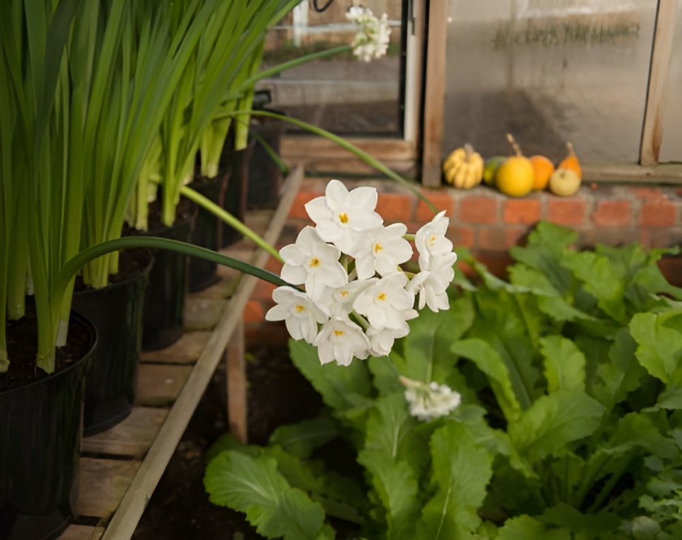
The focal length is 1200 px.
Question: The black plastic pot at (114, 342) further away than the wooden plank at (237, 384)?
Answer: no

Question: Point (315, 314) further away than the yellow gourd at (515, 173)?
Answer: no

Question: Point (131, 427) further away than the curved green stem at (157, 244)?
Answer: yes

Question: Report the point-to-point distance between the curved green stem at (157, 244) and the black plastic pot at (114, 342). Answer in a sentence.
Answer: Going straight from the curved green stem at (157, 244) to the black plastic pot at (114, 342) covers 0.9 feet.

Question: Give me the depth of point (25, 441). Answer in a sentence.
Answer: From the lens, point (25, 441) is about 3.8 feet away.

Question: Depth estimate for point (189, 33), please. Answer in a sentence.
Answer: From the lens, point (189, 33) is about 4.0 feet away.

